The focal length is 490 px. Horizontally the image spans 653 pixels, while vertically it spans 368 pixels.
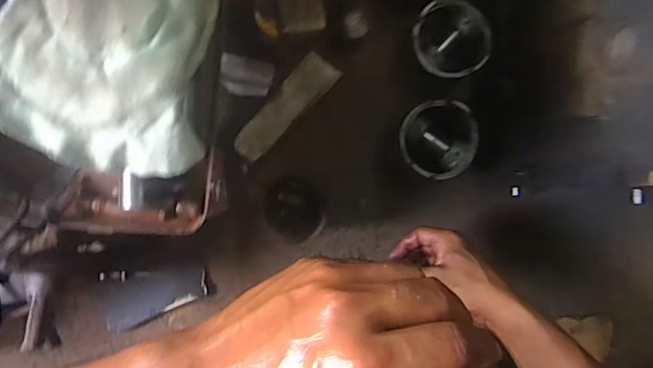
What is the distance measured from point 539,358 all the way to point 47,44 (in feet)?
1.492

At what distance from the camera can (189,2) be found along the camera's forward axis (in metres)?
0.226

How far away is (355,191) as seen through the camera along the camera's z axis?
0.670 meters

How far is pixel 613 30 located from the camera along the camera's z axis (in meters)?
0.444

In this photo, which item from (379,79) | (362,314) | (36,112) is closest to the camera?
(362,314)

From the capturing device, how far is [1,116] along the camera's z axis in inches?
8.95

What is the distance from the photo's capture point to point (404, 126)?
586 mm

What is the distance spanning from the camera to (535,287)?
68.8 centimetres

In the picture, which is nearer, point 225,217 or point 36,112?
point 36,112

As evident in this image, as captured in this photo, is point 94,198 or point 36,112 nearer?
point 36,112

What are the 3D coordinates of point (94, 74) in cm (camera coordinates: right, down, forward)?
(-10.7, -5.0, 22.4)

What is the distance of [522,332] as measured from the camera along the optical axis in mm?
454

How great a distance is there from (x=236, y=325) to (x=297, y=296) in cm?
3.0

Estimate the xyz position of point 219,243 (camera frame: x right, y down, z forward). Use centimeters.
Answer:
(-14.0, 7.7, 63.7)

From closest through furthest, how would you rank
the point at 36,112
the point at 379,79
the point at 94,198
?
1. the point at 36,112
2. the point at 94,198
3. the point at 379,79

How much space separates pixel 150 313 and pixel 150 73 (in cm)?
47.6

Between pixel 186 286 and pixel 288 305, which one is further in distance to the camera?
pixel 186 286

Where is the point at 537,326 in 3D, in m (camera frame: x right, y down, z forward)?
(0.193, 0.131, 0.447)

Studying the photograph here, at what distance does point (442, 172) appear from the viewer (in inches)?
23.38

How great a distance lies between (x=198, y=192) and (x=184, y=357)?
0.100 m

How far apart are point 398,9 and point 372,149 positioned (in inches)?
7.11

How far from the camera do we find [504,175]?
651 millimetres

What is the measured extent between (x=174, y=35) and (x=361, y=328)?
0.505ft
